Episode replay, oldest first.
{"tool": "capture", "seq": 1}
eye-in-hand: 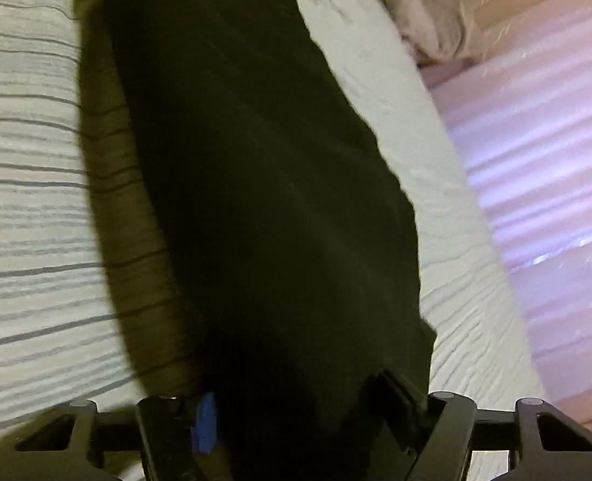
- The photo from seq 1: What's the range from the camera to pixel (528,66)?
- 1.60 meters.
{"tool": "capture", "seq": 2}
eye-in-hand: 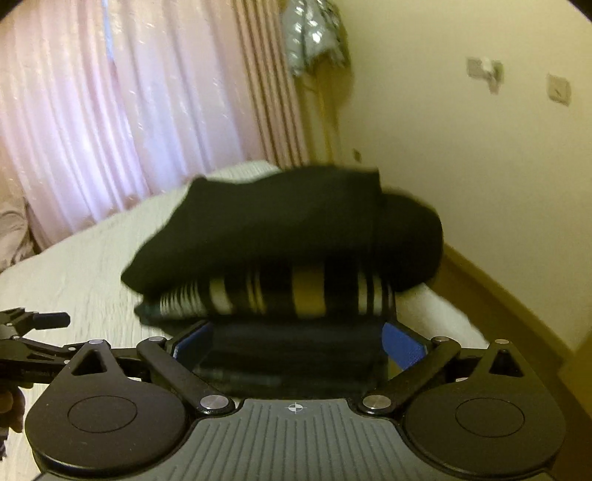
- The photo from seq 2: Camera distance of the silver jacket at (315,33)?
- About 1.28 meters from the camera.
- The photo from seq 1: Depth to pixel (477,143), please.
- Close to 1.77 meters.
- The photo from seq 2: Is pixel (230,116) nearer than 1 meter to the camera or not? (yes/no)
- no
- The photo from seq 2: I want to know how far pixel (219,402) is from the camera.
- It's about 0.06 meters away.
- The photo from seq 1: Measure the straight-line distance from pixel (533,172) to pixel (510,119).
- Around 0.28 meters, point to point.
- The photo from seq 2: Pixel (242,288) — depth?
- I'd estimate 0.28 meters.
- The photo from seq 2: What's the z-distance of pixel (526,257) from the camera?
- 0.94 meters or so.
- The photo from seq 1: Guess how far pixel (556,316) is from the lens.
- Maybe 1.57 meters.
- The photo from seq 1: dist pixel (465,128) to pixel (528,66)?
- It's about 0.47 meters.
